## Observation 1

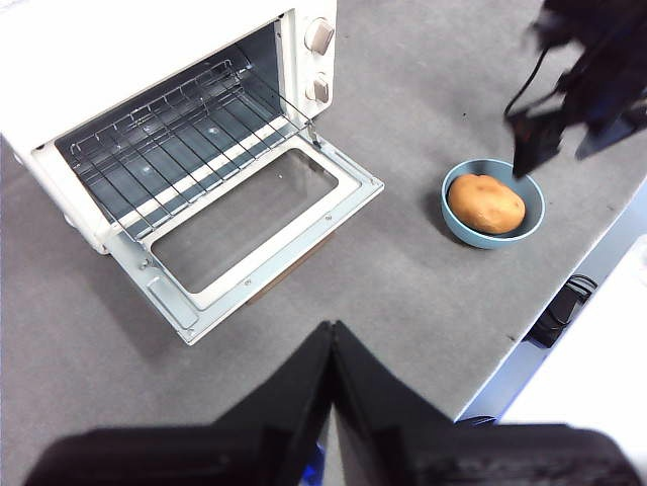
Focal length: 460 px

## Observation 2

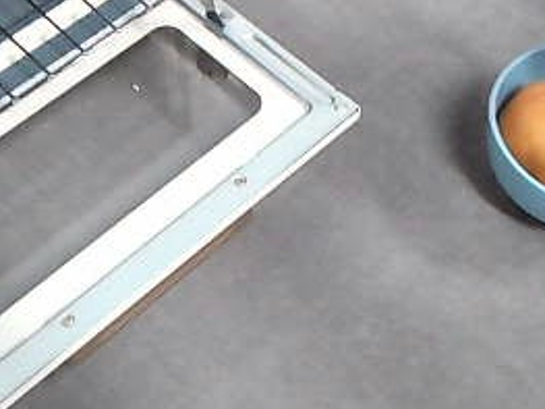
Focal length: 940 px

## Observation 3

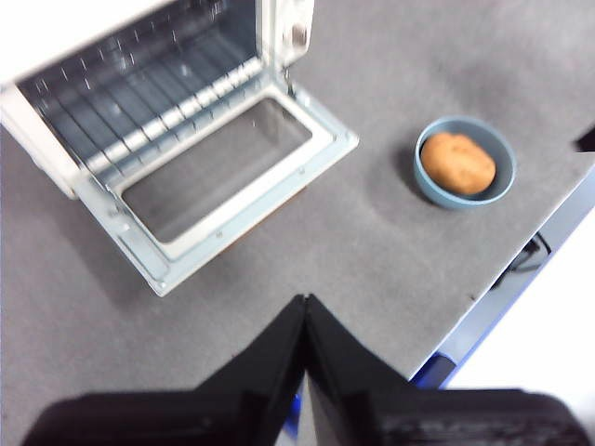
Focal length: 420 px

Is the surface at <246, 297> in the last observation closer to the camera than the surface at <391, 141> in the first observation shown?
Yes
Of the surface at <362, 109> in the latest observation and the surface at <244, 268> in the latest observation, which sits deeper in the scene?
The surface at <362, 109> in the latest observation
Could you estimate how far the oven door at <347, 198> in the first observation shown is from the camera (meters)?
Approximately 0.551 m
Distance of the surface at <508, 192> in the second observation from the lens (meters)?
Approximately 0.552 m
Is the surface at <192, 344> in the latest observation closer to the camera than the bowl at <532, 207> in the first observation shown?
Yes
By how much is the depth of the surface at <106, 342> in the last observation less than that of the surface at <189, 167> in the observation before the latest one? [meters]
0.127 m
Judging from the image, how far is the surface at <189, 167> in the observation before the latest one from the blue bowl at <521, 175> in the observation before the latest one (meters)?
Approximately 0.193 m
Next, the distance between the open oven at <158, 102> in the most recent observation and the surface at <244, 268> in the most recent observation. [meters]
Approximately 0.241 m
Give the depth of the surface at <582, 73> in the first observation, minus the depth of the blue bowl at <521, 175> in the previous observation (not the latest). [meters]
-0.141 m
